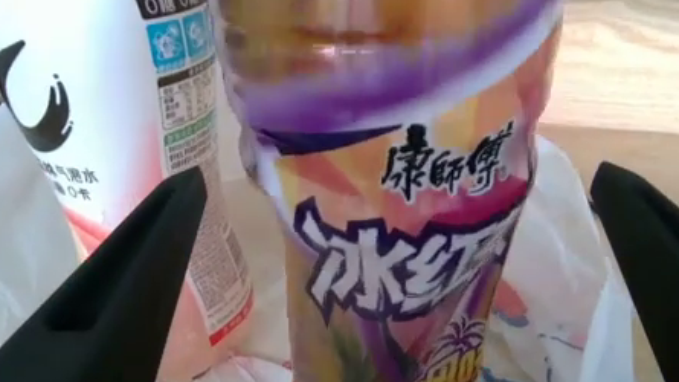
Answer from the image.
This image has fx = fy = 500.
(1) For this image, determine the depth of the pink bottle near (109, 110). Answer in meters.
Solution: 0.151 meters
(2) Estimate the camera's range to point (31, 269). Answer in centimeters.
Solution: 20.1 centimeters
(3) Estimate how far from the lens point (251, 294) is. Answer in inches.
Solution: 9.3 inches
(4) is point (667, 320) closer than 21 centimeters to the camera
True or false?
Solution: True
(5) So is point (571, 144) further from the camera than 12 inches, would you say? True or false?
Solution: True
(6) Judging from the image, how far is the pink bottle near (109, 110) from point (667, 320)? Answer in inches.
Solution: 5.9 inches
